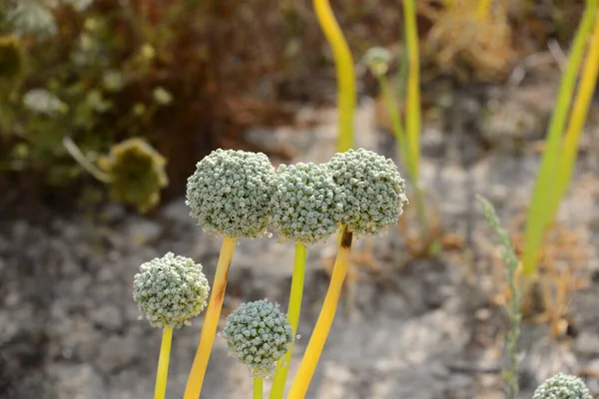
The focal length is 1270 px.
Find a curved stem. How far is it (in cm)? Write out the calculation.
Position in the image: (84, 161)
Opposite edges: (63, 139), (109, 182)
Apparent span = sqrt((109 - 63)^2 + (182 - 139)^2) = 63 px
Real span: about 6.6 cm
Distance from the camera = focal length * real span / apparent span = 1270 * 6.6 / 63 = 133.0 cm
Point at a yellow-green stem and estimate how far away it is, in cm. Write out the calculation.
Position in the image: (405, 154)
Opposite edges: (381, 74), (427, 235)
Apparent span = sqrt((427 - 381)^2 + (235 - 74)^2) = 167 px
Real span: about 18.6 cm
Distance from the camera = focal length * real span / apparent span = 1270 * 18.6 / 167 = 141.4 cm
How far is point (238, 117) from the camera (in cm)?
171.7
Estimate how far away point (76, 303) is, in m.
1.35
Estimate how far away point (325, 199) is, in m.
0.70
